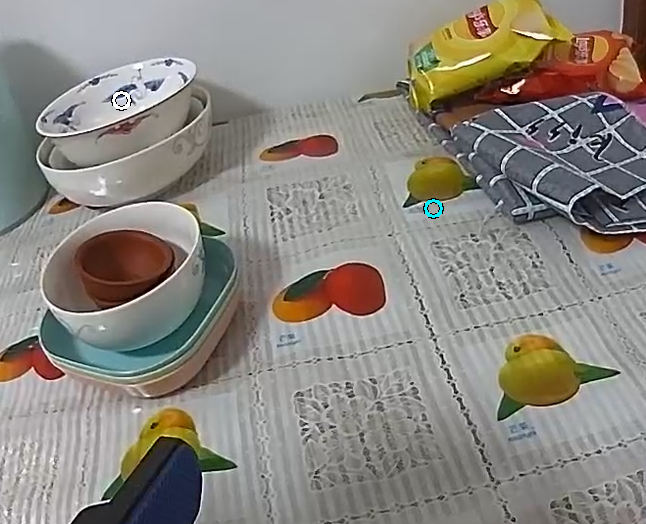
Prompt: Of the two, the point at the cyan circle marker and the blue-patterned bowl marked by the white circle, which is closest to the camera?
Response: point at the cyan circle marker

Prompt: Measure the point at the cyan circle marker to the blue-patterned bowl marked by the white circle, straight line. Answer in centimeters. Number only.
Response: 39.2

